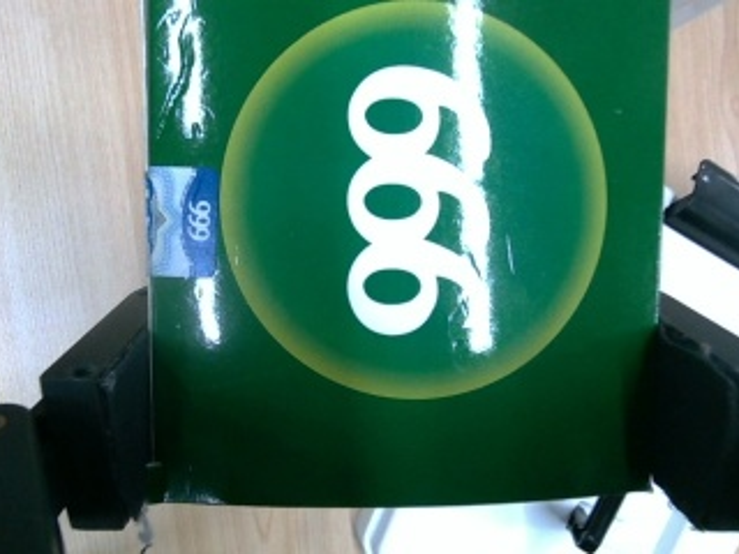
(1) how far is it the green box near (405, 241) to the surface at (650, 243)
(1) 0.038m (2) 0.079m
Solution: 1
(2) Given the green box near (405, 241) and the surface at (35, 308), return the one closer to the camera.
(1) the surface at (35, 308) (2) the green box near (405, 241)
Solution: 2
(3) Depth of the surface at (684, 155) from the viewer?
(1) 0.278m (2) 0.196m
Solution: 1
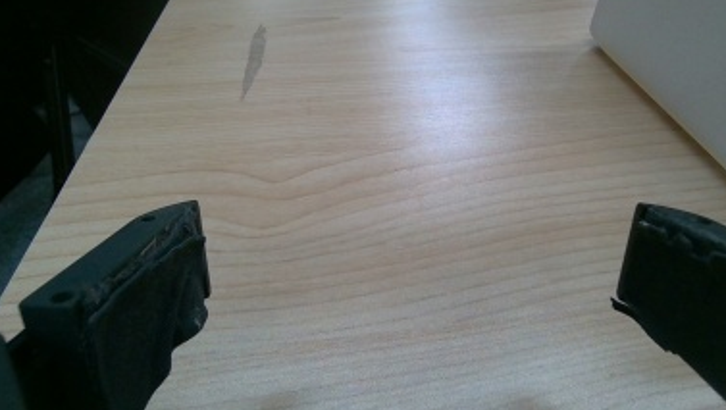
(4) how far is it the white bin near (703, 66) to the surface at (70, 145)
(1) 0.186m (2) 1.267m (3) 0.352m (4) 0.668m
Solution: 2
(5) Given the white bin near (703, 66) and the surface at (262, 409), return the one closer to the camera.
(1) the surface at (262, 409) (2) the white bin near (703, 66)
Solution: 1
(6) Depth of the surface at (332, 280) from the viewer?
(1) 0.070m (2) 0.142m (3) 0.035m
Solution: 2
